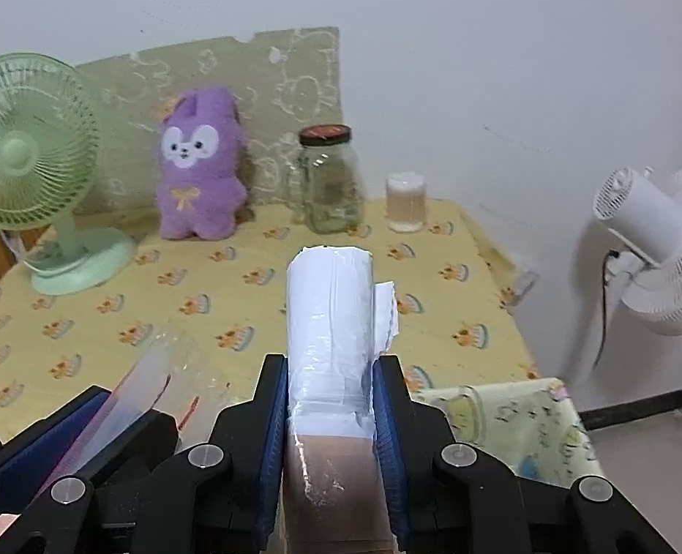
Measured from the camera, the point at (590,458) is 192 mm away.
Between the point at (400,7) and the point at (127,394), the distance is 632 mm.
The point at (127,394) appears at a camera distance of 127 mm.
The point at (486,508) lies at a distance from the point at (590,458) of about 172 mm.
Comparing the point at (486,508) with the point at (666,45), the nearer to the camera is the point at (486,508).
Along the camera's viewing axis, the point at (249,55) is 603 mm out.
